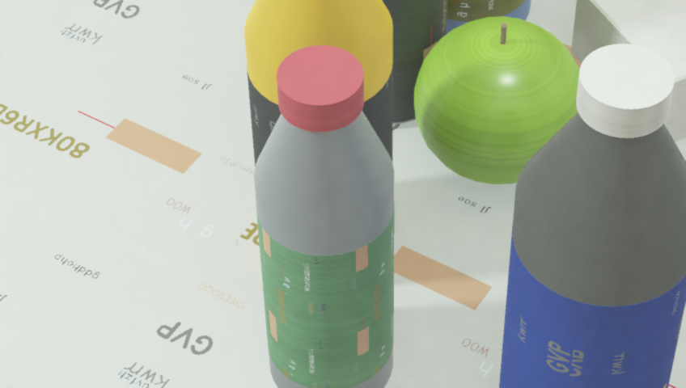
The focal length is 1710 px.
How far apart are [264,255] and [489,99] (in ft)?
0.457

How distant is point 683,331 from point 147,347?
0.224m

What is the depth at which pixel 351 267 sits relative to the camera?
0.627 meters

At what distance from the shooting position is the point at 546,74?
73.0cm

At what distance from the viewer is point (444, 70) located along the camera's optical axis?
737 millimetres

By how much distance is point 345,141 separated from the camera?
1.954 feet

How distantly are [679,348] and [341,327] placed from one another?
0.500ft

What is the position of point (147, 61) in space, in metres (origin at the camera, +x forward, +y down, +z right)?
(0.834, -0.064, -0.095)

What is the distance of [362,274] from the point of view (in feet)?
2.078

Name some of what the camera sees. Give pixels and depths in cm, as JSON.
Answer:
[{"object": "bottle", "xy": [326, 229], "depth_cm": 60.9}]

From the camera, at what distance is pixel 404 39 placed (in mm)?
757

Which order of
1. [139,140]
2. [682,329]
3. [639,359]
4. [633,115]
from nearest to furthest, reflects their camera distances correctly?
[633,115] < [639,359] < [682,329] < [139,140]

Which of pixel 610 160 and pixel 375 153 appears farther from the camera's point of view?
pixel 375 153

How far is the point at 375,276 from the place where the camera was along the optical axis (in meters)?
0.640

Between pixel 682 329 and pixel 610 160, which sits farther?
pixel 682 329

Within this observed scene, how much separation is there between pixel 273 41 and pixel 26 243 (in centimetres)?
17.9

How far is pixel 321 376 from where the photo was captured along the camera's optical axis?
2.211 ft

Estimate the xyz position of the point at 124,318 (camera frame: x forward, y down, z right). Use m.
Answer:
(0.726, 0.053, -0.093)
